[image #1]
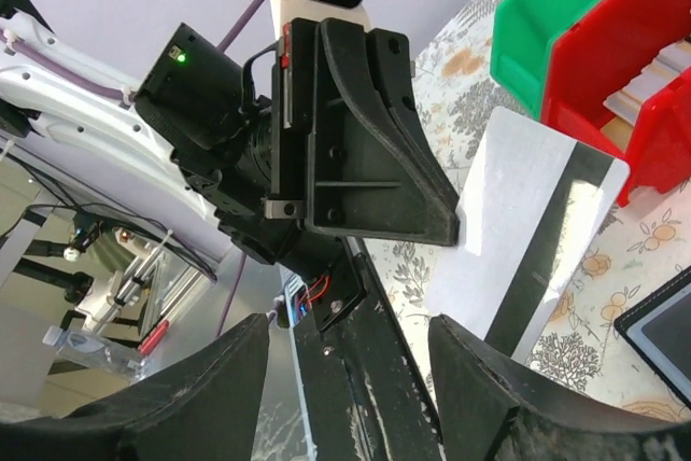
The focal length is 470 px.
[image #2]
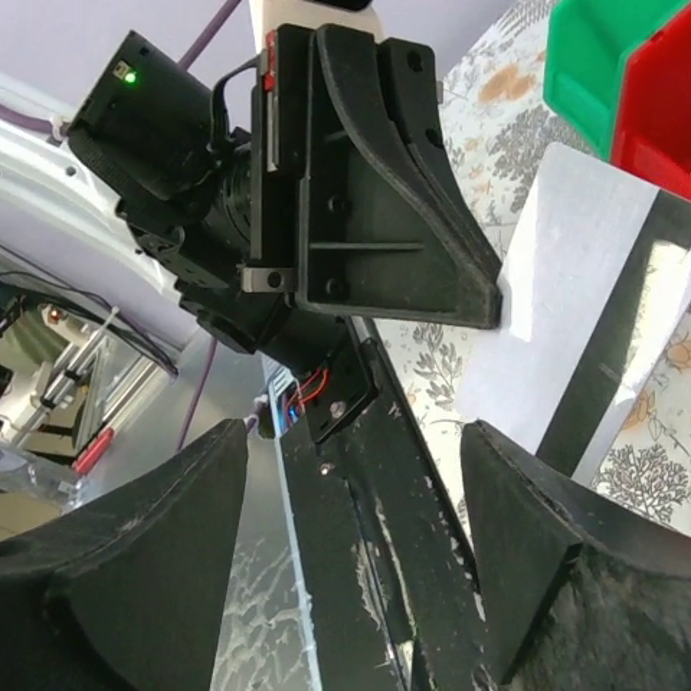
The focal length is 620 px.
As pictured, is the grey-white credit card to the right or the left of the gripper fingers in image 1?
right
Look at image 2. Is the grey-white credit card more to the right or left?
right
